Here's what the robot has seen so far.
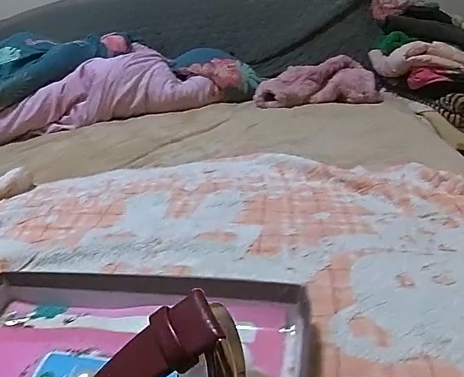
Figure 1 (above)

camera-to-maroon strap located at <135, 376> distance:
8.6 centimeters
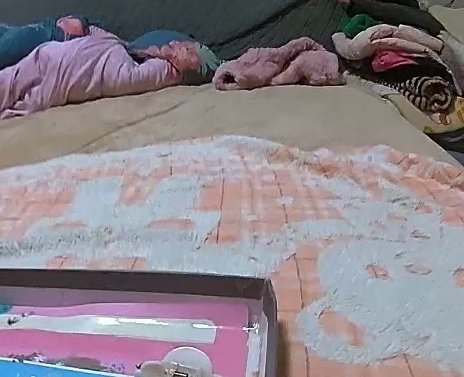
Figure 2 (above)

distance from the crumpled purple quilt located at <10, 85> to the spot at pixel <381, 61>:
131.3 centimeters
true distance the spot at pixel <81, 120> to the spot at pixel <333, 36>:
128.0 centimeters
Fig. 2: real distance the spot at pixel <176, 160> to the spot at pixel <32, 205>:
23.4 centimeters
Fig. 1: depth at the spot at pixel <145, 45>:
199.3 centimeters
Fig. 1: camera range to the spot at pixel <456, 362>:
28.2 centimeters
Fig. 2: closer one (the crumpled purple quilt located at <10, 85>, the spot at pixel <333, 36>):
the crumpled purple quilt located at <10, 85>
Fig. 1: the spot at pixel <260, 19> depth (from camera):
192.9 centimeters
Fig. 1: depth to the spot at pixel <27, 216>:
63.2 centimeters
